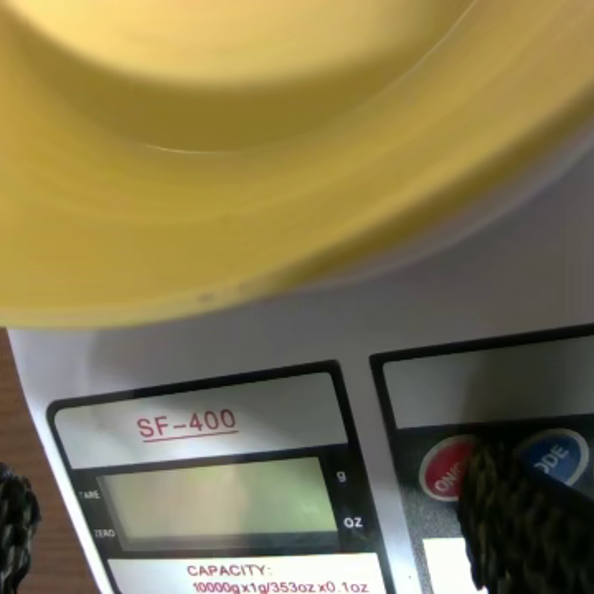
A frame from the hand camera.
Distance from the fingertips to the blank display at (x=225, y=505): 2.1 cm.
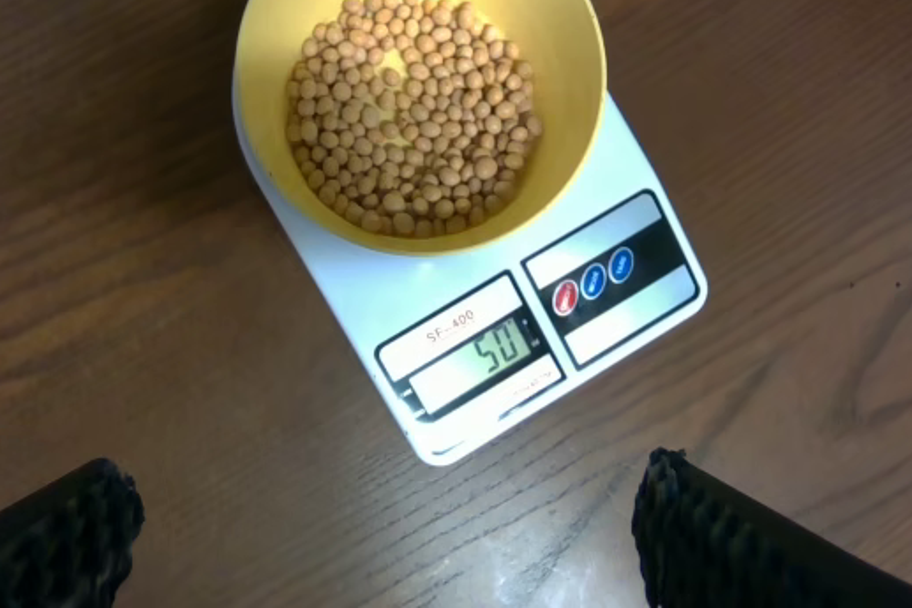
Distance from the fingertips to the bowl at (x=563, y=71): 17.2 cm.
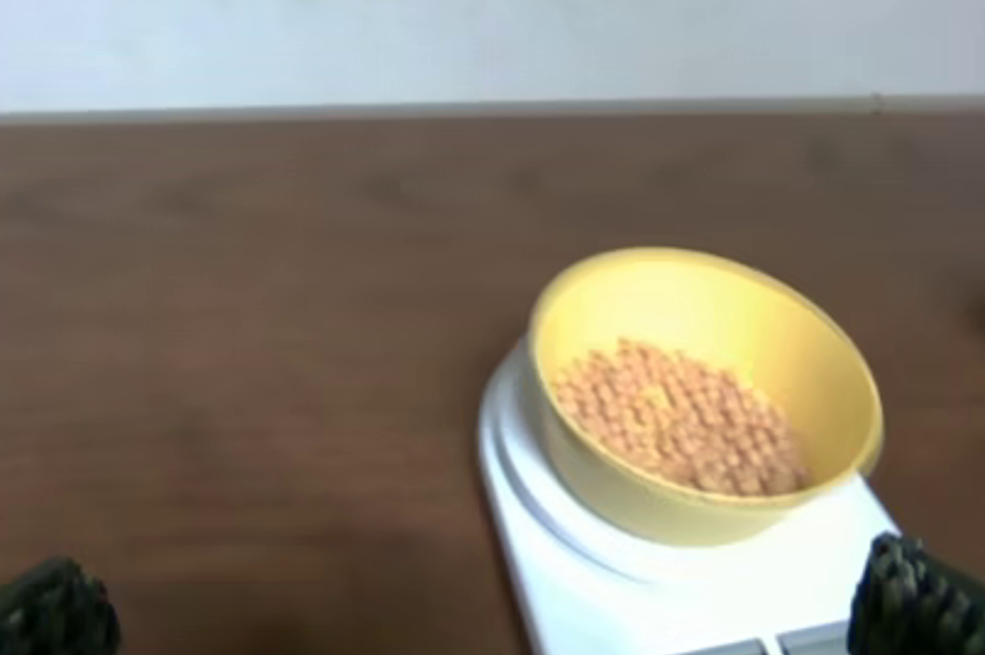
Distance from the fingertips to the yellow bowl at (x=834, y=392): 23.4 cm.
